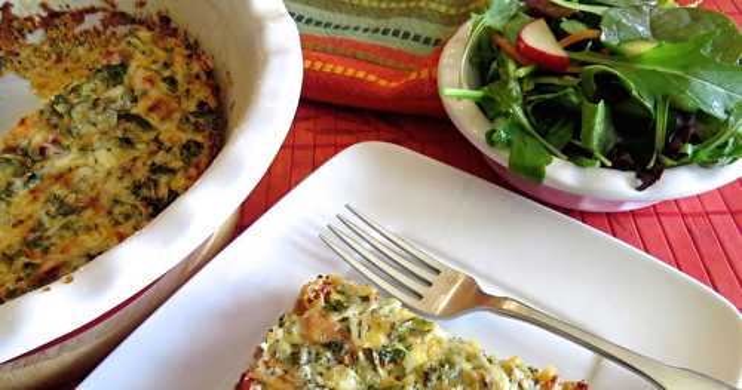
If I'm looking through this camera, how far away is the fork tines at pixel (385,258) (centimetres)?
It's roughly 45 centimetres from the lens.
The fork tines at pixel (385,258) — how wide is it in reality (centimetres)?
I'd put it at 2 centimetres.
